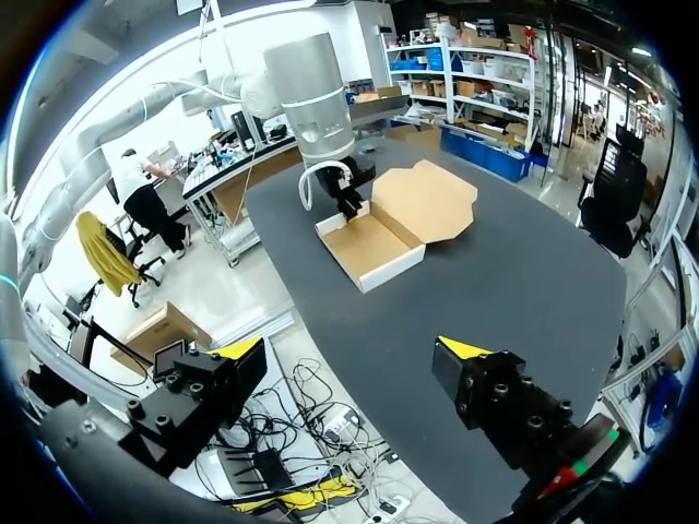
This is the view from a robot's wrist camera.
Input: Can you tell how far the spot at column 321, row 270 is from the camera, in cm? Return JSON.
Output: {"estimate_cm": 46.3}
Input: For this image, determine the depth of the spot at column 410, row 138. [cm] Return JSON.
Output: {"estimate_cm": 191.4}
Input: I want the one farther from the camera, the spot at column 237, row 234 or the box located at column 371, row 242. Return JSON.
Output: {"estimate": "spot at column 237, row 234"}
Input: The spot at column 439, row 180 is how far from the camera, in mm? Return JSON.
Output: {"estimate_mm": 477}
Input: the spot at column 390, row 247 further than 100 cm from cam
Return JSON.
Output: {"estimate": false}
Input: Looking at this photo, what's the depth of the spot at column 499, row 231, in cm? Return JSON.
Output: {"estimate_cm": 44.7}
